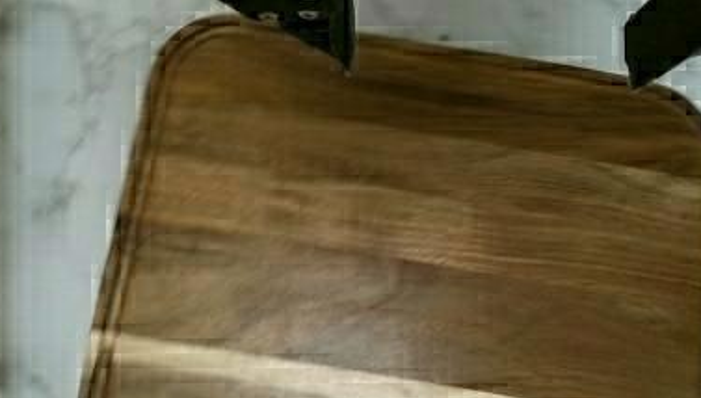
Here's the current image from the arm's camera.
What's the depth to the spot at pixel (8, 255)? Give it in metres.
About 0.372 metres from the camera.

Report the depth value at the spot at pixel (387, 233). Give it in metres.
The depth is 0.369 metres.

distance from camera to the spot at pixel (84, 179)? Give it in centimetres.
38.1 centimetres.

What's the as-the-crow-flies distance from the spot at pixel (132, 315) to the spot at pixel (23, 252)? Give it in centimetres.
8.5 centimetres or so.

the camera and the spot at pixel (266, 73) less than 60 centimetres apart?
yes

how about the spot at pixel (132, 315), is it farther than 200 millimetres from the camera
yes

